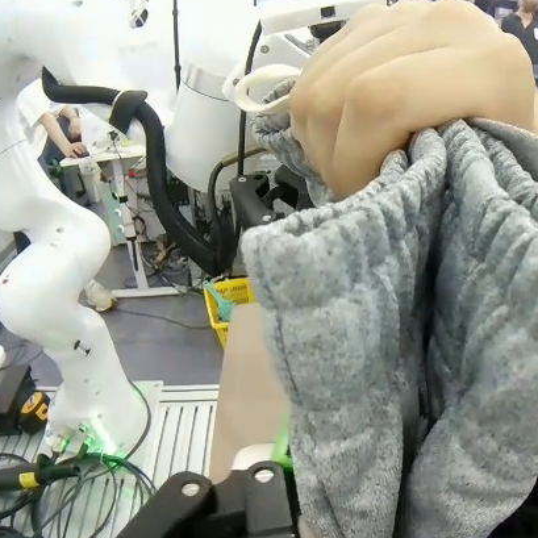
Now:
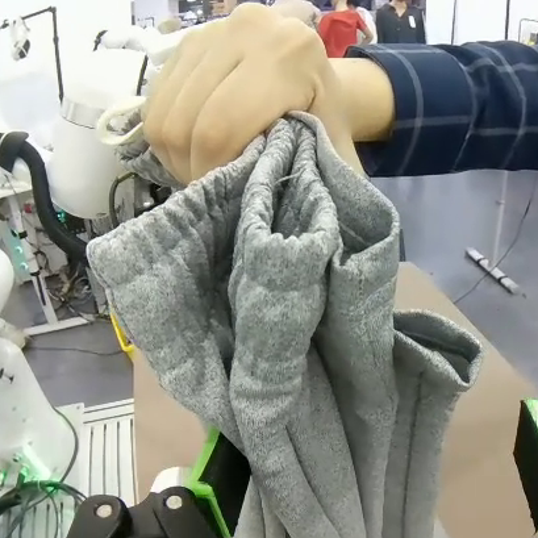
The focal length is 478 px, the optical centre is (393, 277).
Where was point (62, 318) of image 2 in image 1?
[153, 286]
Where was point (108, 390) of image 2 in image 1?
[192, 368]
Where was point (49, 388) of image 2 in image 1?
[128, 356]
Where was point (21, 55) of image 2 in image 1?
[138, 24]
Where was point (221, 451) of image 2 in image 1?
on the gripper
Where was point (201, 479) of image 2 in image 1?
on the gripper
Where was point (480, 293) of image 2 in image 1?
out of view
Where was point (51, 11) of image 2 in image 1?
out of view
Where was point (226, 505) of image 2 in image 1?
on the gripper
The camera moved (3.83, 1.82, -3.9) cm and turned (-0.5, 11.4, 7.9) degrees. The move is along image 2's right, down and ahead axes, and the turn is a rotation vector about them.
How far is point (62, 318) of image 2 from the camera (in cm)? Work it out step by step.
Same point in image 1: (153, 286)
Lens distortion: too large to triangulate
Estimated depth ≈ 207.7 cm
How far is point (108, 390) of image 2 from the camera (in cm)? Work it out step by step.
Same point in image 1: (192, 368)
Lens distortion: too large to triangulate
Estimated depth ≈ 178.2 cm
